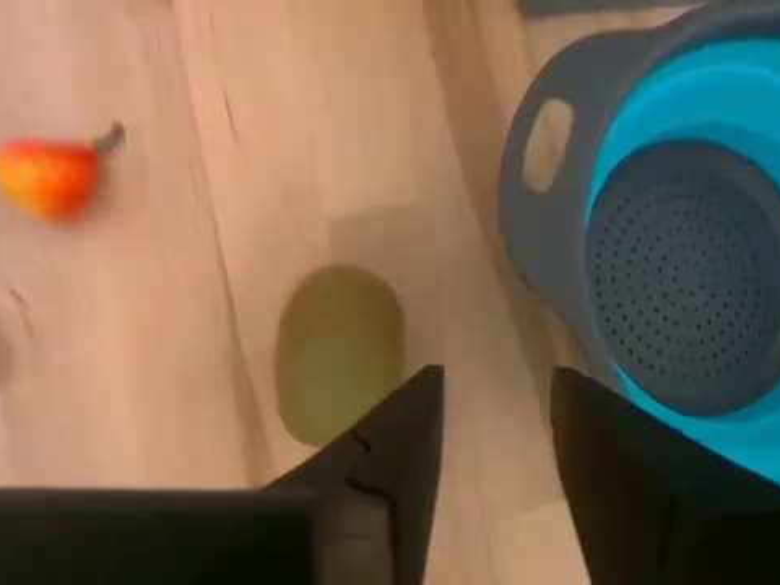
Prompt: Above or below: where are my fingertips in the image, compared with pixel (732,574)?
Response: above

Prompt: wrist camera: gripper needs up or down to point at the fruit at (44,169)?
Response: up

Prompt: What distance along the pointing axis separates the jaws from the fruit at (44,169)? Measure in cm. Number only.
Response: 10.2

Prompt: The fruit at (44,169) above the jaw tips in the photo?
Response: yep

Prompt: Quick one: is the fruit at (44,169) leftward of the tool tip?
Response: yep

